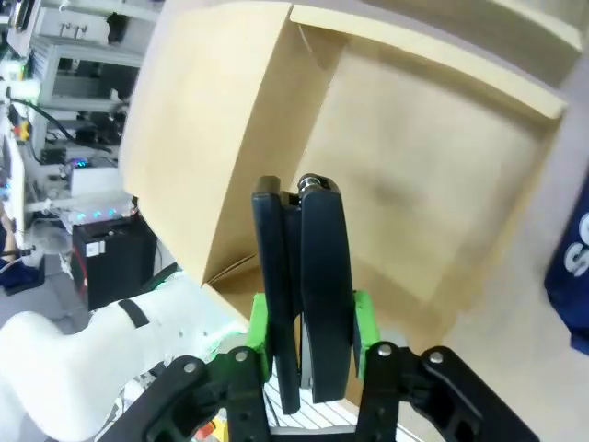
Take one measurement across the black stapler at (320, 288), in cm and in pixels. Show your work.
Physical size ≈ 3.3 cm
Edges: (266, 296), (351, 285)
Apparent size = √((351 − 266)² + (296 − 285)²) = 86 px
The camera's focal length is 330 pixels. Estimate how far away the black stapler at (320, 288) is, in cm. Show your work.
Depth = focal length × physical size ÷ apparent size = 330 × 3.3 ÷ 86 = 12.7 cm
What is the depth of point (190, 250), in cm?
28.5
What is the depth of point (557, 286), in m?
0.18
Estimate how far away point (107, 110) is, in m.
1.73
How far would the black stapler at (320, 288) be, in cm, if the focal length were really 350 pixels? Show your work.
Depth = focal length × physical size ÷ apparent size = 350 × 3.3 ÷ 86 = 13.4 cm
